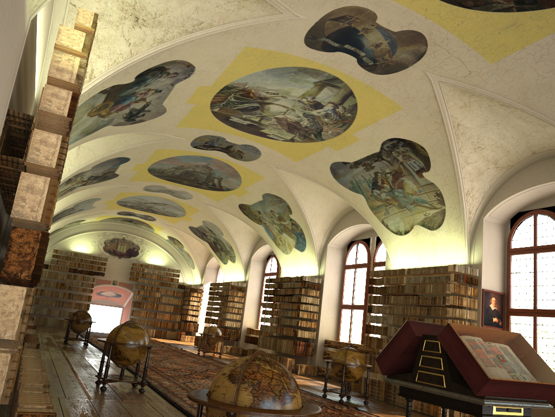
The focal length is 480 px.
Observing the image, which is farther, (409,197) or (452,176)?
(409,197)

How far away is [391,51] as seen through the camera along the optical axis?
995 cm

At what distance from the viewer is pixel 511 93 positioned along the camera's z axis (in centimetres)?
988

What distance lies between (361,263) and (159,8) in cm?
1332

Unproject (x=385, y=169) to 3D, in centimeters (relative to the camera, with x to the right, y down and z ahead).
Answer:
(320, -143, 1422)

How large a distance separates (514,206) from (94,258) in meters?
26.6

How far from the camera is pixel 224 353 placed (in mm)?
25378

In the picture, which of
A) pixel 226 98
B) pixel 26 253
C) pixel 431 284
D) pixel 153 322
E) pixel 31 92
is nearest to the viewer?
pixel 26 253

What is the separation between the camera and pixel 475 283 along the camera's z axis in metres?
12.7

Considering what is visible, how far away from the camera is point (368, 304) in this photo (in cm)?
1840

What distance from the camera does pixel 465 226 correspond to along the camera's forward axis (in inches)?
519

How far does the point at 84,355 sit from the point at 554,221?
48.2ft

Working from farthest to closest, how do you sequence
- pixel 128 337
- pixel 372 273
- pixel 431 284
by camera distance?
pixel 372 273 → pixel 431 284 → pixel 128 337

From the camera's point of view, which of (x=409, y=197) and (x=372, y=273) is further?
(x=372, y=273)

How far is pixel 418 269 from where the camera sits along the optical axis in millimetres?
13890

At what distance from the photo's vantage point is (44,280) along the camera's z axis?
99.6 feet

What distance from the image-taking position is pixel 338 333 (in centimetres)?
1961

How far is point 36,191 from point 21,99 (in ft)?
7.28

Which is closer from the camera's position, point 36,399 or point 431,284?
point 36,399

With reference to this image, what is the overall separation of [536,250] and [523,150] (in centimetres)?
267

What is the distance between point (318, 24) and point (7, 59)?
6676 millimetres

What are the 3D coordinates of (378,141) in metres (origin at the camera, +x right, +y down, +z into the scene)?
(2.80, -2.12, 13.32)

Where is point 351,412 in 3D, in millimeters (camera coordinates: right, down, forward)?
(1655, 4349, 10747)
